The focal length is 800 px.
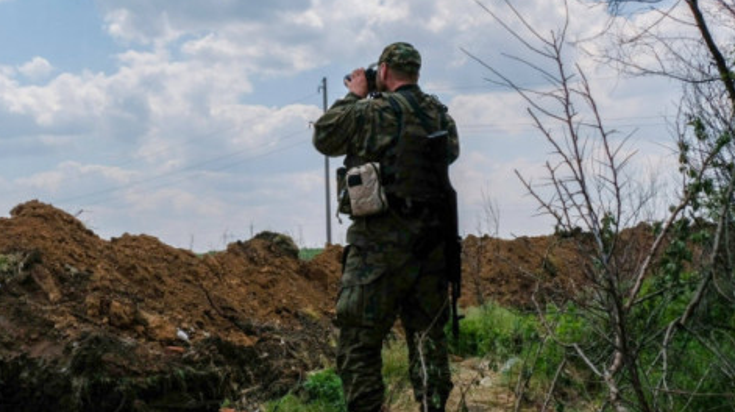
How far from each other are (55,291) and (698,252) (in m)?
5.45

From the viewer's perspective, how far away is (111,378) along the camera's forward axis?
19.9 feet

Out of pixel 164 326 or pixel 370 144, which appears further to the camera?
pixel 164 326

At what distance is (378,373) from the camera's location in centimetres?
439

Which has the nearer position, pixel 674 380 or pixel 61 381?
pixel 674 380

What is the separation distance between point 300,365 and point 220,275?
255 centimetres

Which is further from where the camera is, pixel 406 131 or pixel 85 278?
pixel 85 278

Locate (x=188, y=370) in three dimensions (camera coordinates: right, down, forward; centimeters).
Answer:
(-144, 132, 636)

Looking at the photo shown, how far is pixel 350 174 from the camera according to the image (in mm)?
4361

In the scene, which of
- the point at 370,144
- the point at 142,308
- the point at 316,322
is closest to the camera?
the point at 370,144

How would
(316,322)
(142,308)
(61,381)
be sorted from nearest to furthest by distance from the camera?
(61,381)
(142,308)
(316,322)

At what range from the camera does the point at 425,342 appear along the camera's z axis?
4.55 metres

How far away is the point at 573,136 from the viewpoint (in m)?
2.54

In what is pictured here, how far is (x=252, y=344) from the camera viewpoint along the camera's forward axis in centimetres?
742

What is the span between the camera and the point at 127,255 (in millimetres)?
8552

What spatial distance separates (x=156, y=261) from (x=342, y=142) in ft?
16.5

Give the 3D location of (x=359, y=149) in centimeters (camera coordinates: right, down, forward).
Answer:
(-4, -31, 441)

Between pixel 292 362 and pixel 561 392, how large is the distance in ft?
8.40

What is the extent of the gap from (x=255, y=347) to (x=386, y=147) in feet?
11.3

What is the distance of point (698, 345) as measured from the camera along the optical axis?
500 cm

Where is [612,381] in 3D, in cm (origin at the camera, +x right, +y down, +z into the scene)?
(76, 55, 254)

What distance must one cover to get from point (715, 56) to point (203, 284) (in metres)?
5.61

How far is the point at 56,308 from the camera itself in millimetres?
6979
